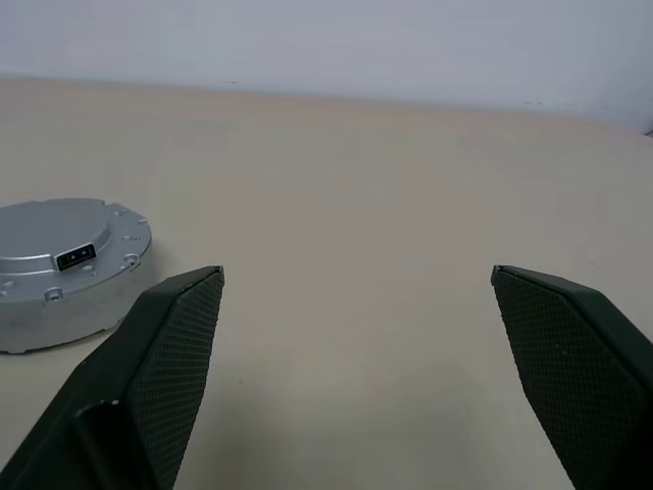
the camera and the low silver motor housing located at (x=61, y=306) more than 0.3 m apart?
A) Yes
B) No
B
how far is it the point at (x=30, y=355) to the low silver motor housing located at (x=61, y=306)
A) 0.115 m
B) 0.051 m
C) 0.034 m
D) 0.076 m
C
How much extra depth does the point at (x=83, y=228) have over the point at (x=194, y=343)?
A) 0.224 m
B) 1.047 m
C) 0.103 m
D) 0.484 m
C
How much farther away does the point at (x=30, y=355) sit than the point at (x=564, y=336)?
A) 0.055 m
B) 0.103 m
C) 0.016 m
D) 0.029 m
B
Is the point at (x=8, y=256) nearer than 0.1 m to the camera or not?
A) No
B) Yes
A
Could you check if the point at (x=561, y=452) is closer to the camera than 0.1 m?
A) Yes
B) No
A
